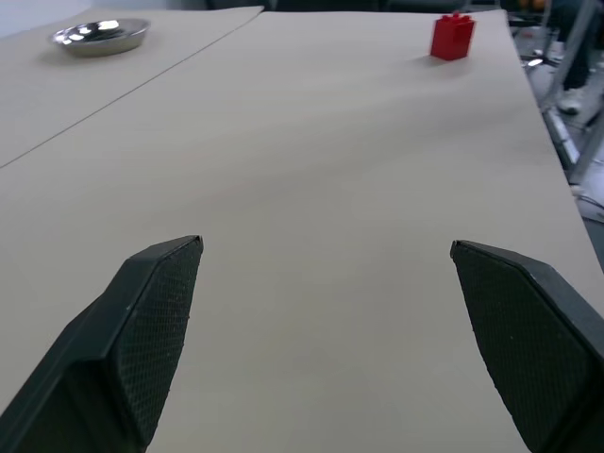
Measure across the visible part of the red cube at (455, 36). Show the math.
Real size ≈ 4.3 cm
Endpoints: (434, 32), (470, 40)
Size in pixels = √((470 − 434)² + (40 − 32)²) = 37 px
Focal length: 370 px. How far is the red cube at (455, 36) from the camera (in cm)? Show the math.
Depth = focal length × real size ÷ size in pixels = 370 × 4.3 ÷ 37 = 43.0 cm
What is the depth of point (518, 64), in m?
0.417
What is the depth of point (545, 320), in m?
0.066
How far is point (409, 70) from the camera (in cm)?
42.4
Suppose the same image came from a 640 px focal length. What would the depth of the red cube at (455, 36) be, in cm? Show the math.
Depth = focal length × real size ÷ size in pixels = 640 × 4.3 ÷ 37 = 74.4 cm
